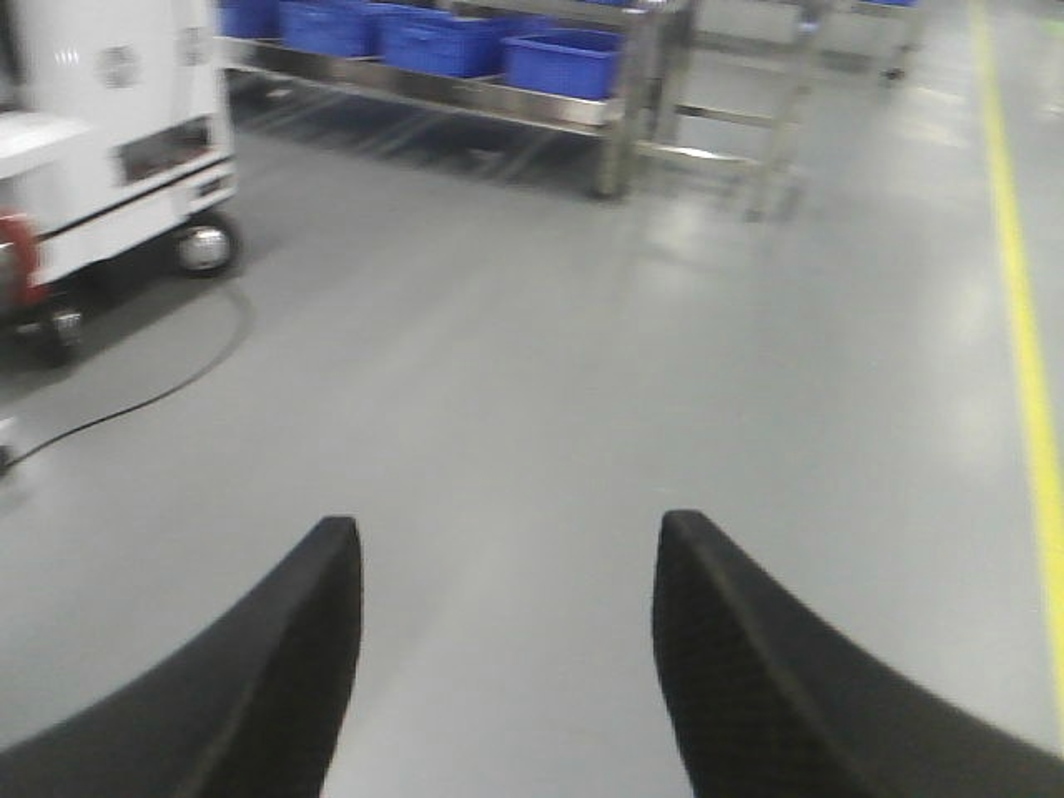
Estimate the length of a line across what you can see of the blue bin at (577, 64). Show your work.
True span ≈ 36.8 cm
Edges: (506, 64), (617, 64)
Apparent span = 617 - 506 = 111 px
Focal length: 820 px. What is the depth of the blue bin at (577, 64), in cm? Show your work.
Depth = focal length · true span / apparent span = 820 · 36.8 / 111 = 271.9 cm
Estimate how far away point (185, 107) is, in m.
2.02
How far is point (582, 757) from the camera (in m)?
1.17
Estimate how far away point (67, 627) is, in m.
1.30
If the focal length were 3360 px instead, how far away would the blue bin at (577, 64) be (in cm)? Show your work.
Depth = focal length · true span / apparent span = 3360 · 36.8 / 111 = 1113.9 cm
